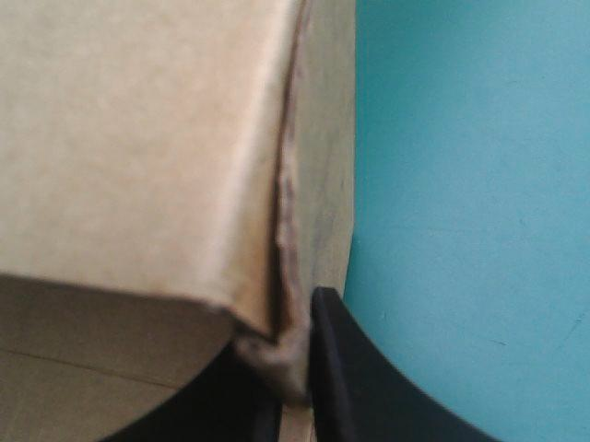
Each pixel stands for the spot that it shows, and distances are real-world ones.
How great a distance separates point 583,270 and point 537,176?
0.054 meters

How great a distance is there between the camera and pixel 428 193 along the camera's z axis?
264mm

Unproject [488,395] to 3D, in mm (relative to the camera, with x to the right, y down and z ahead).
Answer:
(92, 93, 219)

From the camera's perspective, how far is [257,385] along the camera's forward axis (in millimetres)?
75

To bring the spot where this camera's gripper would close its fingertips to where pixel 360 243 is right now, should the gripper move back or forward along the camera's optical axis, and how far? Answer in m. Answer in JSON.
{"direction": "forward", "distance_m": 0.140}

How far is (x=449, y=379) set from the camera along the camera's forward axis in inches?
8.88

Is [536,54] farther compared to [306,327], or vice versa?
[536,54]

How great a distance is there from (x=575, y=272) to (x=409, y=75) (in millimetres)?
150

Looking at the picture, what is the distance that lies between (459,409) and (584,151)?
153mm

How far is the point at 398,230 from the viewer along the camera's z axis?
0.260 metres

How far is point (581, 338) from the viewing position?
0.218m

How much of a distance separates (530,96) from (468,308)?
0.132m

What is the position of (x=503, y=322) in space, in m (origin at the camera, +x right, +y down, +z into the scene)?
(0.105, 0.062, 0.229)

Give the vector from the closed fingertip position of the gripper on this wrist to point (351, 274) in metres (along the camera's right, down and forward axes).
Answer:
(0.031, 0.010, 0.134)

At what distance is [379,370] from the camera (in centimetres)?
8.0

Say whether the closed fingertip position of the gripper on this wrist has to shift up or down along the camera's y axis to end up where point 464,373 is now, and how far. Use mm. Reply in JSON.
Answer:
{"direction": "down", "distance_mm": 53}

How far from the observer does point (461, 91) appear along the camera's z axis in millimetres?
283

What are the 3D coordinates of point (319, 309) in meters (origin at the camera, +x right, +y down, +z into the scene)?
(0.006, 0.025, 0.104)

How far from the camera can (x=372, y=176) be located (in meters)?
0.276

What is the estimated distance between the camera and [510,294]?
0.233 meters

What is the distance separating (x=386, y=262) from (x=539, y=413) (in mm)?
98

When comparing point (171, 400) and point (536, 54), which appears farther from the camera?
point (536, 54)

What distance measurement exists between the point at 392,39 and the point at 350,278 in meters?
0.166

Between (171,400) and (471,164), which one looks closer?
(171,400)

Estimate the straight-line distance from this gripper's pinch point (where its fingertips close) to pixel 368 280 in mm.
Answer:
138
